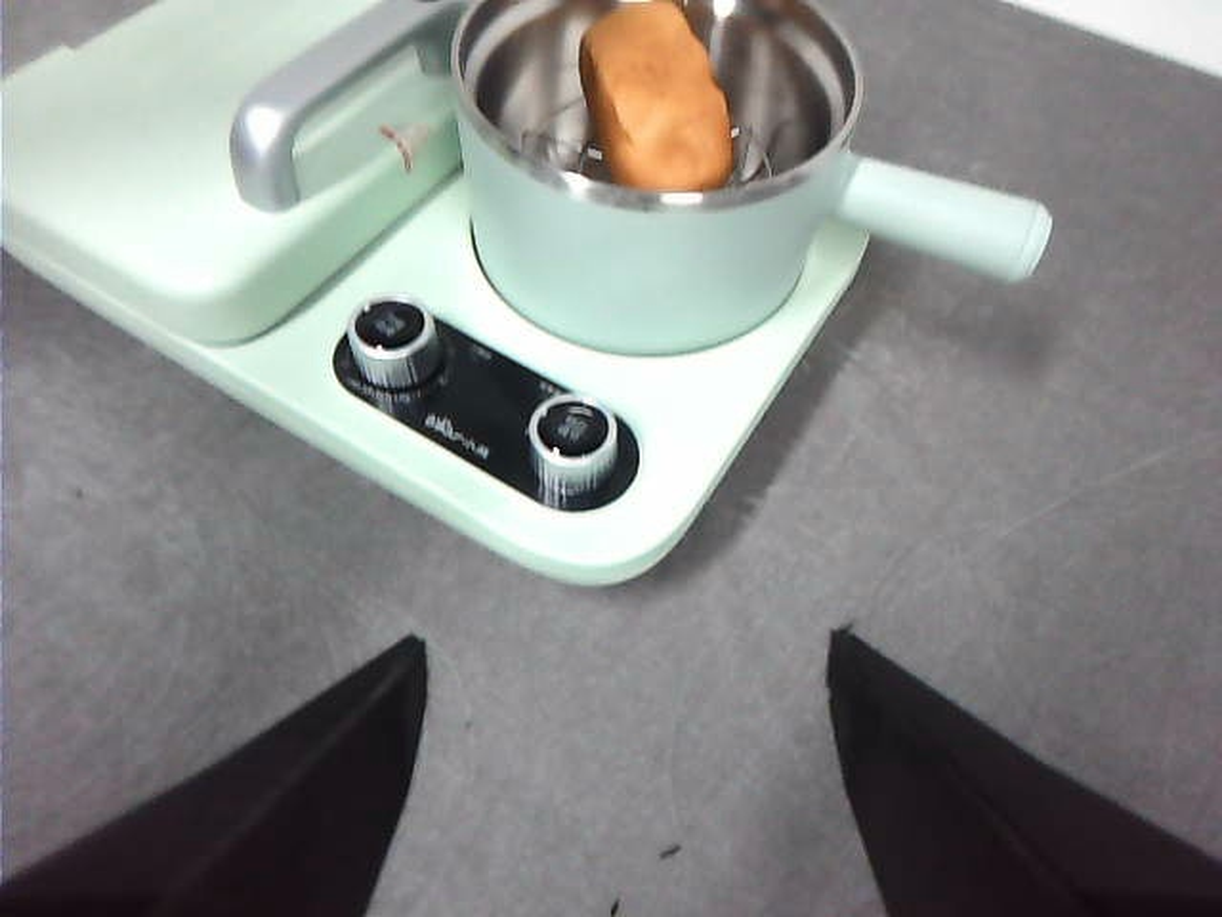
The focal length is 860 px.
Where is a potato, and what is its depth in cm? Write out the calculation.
Location: (655, 94)
Opposite edges: (589, 113), (718, 85)
Size in the image = sqrt((718 - 589)^2 + (113 - 85)^2) = 132 px
Real size: about 5.3 cm
Distance from the camera = focal length * real size / size in the image = 860 * 5.3 / 132 = 34.5 cm
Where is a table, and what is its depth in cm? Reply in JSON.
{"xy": [991, 476], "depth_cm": 40.5}
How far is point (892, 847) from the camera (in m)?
0.100
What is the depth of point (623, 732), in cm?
33.2
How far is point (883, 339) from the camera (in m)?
0.447
